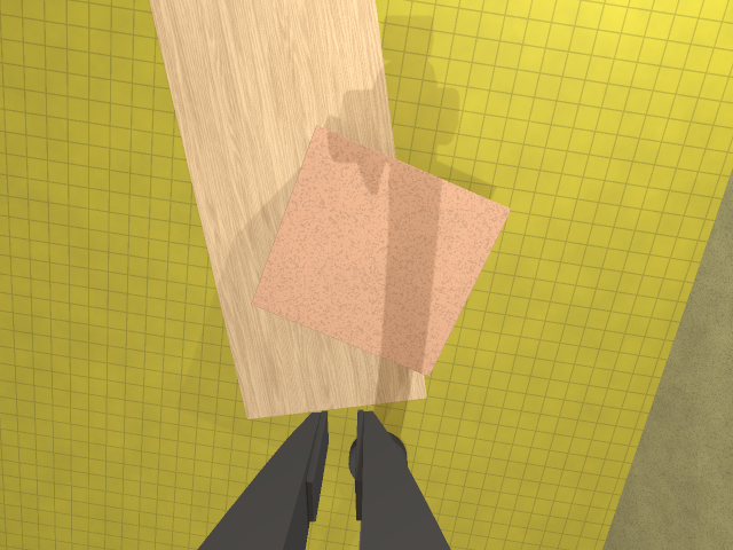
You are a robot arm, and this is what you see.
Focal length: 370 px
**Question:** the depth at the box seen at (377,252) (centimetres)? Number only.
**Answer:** 42.0

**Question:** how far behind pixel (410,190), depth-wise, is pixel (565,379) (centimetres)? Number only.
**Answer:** 13.7

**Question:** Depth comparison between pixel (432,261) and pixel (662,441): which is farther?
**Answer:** pixel (662,441)

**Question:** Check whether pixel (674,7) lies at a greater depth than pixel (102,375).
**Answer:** No.

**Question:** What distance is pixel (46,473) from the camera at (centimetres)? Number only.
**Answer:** 60.5

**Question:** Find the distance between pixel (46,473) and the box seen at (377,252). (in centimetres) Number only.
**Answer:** 66.9

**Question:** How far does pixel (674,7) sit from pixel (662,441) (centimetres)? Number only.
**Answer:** 62.4

